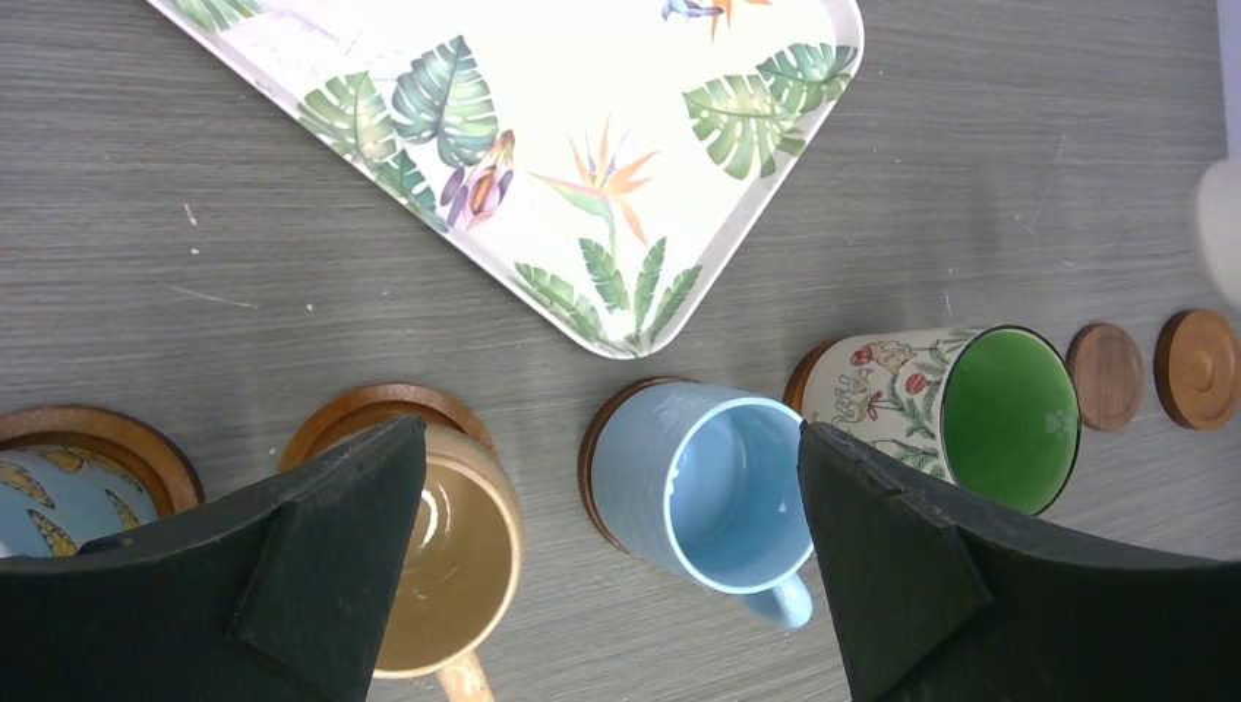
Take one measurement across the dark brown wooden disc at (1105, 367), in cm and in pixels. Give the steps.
True size ≈ 9.1 cm
Edges: (1093, 325), (1123, 426)
Apparent size = √((1123 - 1093)² + (426 - 325)²) = 105 px
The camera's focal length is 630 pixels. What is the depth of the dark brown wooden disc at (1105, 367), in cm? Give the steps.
Distance from the camera = focal length × true size / apparent size = 630 × 9.1 / 105 = 54.6 cm
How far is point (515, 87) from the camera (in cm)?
34.9
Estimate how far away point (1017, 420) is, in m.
0.362
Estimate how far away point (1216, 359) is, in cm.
57.5
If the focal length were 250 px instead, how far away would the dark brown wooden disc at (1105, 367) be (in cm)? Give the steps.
Distance from the camera = focal length × true size / apparent size = 250 × 9.1 / 105 = 21.7 cm
